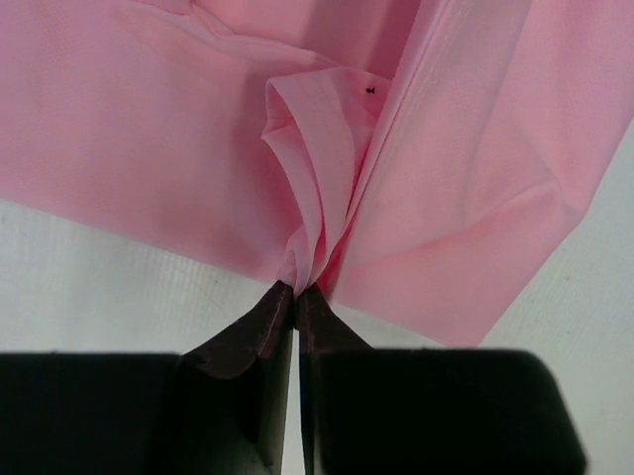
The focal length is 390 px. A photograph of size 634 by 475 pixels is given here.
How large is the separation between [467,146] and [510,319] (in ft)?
0.385

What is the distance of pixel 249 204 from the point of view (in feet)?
0.604

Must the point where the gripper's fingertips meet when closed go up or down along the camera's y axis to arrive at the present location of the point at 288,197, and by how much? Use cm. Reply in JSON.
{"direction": "up", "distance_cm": 3.8}

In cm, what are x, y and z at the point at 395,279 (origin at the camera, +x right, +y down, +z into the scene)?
(4.5, 2.0, 21.1)

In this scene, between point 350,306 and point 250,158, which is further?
point 350,306

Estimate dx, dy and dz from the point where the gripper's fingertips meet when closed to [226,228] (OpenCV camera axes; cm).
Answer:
(-3.7, -2.4, 4.0)

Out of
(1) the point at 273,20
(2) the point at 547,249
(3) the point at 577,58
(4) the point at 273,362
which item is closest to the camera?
(4) the point at 273,362

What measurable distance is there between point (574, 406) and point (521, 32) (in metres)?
0.250

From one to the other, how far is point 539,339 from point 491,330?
0.038 meters

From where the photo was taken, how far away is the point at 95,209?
0.181 meters

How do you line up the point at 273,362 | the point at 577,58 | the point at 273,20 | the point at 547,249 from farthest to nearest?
the point at 547,249
the point at 577,58
the point at 273,20
the point at 273,362

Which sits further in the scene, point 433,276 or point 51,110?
point 433,276

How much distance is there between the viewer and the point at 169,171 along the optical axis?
0.178 m

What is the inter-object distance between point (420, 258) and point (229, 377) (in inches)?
7.01

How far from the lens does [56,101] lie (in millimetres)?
164

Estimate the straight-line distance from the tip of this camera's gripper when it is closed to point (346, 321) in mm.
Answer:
81

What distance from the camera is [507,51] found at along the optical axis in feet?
0.567

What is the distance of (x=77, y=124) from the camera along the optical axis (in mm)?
169

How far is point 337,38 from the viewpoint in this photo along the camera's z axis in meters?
0.167

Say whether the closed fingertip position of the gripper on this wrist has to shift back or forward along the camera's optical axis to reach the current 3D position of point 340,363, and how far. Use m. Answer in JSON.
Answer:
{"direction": "back", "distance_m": 0.115}

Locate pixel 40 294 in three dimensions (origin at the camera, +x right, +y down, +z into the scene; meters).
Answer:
(-0.132, 0.025, 0.186)

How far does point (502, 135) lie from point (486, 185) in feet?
0.082

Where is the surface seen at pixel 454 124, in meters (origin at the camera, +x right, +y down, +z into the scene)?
(0.065, -0.055, 0.177)

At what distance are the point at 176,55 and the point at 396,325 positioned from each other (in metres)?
0.175

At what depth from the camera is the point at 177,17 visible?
0.152m

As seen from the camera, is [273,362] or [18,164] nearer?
[273,362]

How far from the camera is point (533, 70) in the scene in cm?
18.1
